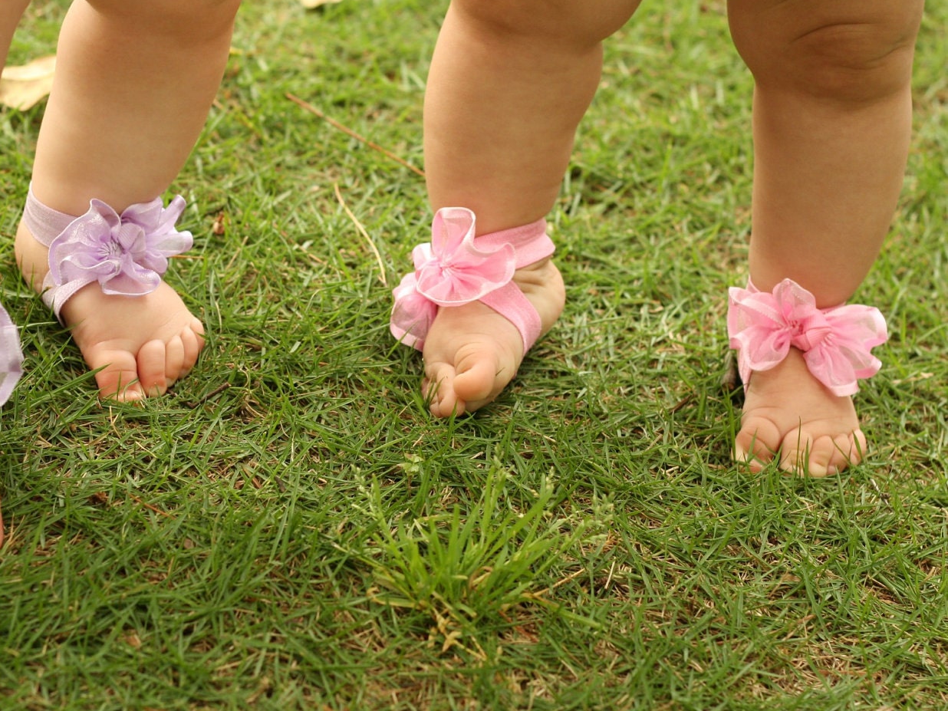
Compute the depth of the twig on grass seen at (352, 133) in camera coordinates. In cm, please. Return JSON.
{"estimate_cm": 85.1}
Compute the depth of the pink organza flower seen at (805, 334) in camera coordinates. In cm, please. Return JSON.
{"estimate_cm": 70.5}
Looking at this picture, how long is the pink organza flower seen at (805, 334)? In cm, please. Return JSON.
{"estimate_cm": 6.8}
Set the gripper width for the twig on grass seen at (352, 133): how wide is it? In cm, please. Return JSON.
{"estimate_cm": 0.3}
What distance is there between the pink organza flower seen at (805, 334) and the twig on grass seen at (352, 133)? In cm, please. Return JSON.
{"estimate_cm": 26.8}
